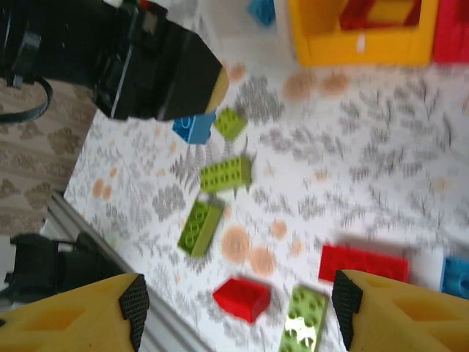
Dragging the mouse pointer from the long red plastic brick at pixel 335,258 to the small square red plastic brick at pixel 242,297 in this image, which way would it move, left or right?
left
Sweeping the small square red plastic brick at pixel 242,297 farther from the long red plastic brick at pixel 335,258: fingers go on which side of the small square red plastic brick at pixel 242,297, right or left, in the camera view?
right
